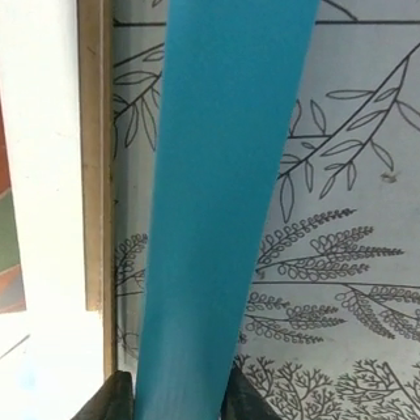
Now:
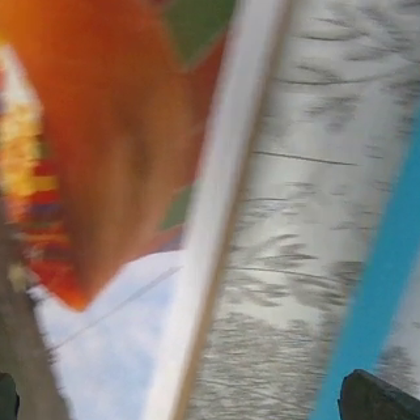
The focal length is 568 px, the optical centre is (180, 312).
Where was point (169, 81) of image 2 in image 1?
out of view
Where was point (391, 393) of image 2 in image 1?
on the gripper
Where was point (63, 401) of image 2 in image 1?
out of view
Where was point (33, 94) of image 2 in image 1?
out of view
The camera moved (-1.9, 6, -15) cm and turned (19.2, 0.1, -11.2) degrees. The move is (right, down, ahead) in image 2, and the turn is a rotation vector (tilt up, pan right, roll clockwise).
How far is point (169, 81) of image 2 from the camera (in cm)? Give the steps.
Match in image 1: out of view, so can't triangulate
Depth by eye ≈ 25.4 cm
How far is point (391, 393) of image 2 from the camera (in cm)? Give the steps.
Match in image 1: it moves with the camera, so can't triangulate
Depth by eye ≈ 12.2 cm
